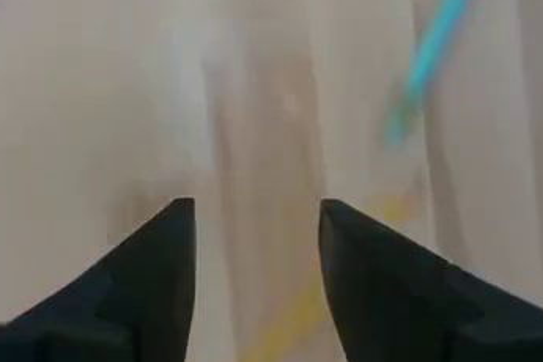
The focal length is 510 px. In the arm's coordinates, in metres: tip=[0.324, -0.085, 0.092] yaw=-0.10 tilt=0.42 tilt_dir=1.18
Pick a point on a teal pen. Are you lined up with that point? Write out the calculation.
Teal pen: pixel (439, 30)
Where the gripper would land: (211, 192)
Error right in the image ≈ 0.093 m
Error up in the image ≈ 0.065 m
Image right, in the arm's axes = (cos(yaw), sin(yaw)) = (cos(-0.10), sin(-0.10)) = (0.995, -0.100)
Image up, in the arm's axes = (-sin(yaw), cos(yaw)) = (0.100, 0.995)
Move = error right * image right + error up * image up = 0.093 * (0.995, -0.100) + 0.065 * (0.100, 0.995) = (0.099, 0.055) m
New position = tip + move = (0.324, -0.085) + (0.099, 0.055) = (0.423, -0.030) m
Distance to move = sqrt(0.099^2 + 0.055^2) = 0.113 m
Lined up (within 0.02 m)? 0.113 >= 0.02, so no
